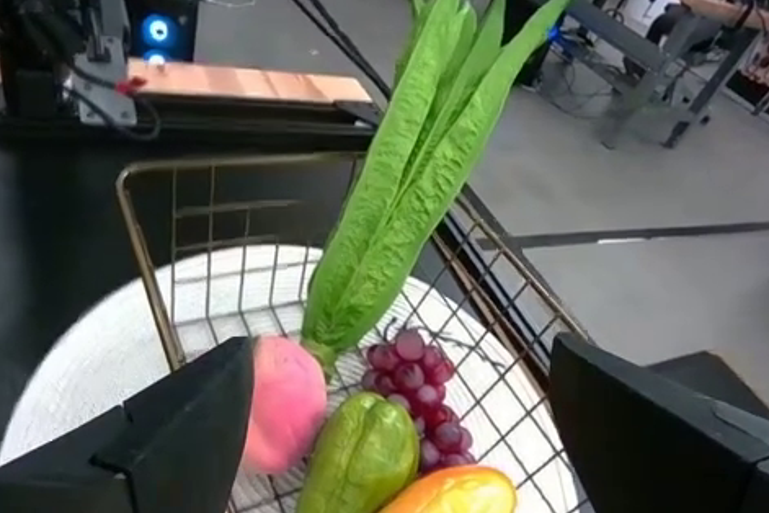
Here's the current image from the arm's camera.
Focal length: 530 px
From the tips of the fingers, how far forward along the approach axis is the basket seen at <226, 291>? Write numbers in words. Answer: twenty-nine centimetres
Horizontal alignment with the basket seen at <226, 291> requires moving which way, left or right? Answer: left
